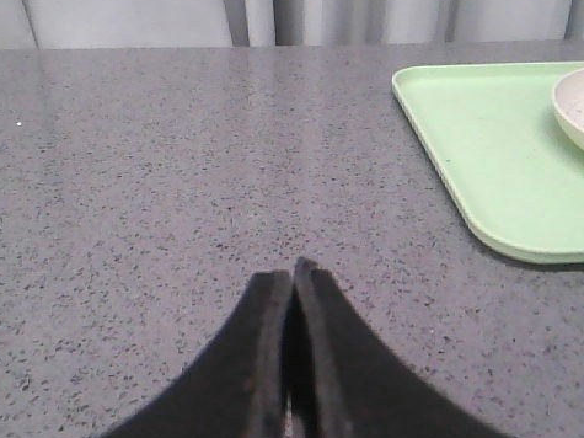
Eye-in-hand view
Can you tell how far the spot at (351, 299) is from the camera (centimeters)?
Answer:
Approximately 29.5 centimeters
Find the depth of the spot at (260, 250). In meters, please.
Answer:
Approximately 0.326 meters
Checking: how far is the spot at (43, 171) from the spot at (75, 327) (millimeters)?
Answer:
Approximately 157 millimeters
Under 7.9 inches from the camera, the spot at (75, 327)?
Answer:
No
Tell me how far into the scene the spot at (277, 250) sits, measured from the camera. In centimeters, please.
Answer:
Approximately 32.6 centimeters
